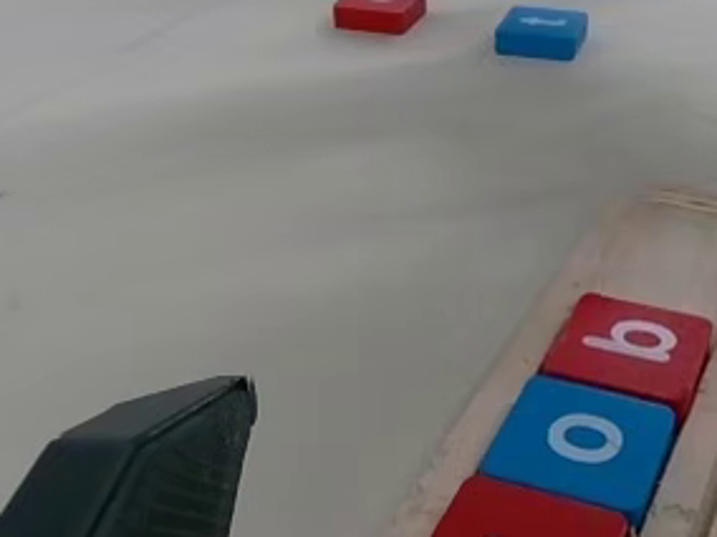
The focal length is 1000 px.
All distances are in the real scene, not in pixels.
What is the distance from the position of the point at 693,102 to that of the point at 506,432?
0.21m

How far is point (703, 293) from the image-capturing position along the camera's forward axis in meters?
0.25

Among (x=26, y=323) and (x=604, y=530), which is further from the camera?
(x=26, y=323)

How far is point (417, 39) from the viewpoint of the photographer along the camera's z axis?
436 millimetres

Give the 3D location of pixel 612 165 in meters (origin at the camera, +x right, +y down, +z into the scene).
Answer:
(0.085, -0.035, 0.328)

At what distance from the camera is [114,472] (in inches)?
2.93

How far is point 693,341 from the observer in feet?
0.73

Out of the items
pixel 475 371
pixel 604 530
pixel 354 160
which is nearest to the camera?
pixel 604 530

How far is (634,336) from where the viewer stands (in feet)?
0.74

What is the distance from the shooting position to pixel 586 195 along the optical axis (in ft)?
1.03

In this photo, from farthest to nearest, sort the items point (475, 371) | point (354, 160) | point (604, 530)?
1. point (354, 160)
2. point (475, 371)
3. point (604, 530)

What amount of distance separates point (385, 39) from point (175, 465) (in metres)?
0.37

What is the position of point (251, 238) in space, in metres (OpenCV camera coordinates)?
(-0.030, -0.008, 0.301)

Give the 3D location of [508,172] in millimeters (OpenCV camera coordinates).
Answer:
(50, -32, 330)

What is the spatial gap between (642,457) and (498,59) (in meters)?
0.25

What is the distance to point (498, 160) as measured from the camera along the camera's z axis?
337 mm

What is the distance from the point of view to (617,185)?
31.8 centimetres

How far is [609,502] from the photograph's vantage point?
0.590 feet

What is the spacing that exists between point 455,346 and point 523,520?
7.7cm

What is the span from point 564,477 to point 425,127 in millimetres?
199

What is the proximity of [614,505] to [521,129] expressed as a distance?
0.20 meters

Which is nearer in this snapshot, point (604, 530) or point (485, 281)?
point (604, 530)

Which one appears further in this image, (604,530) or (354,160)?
(354,160)
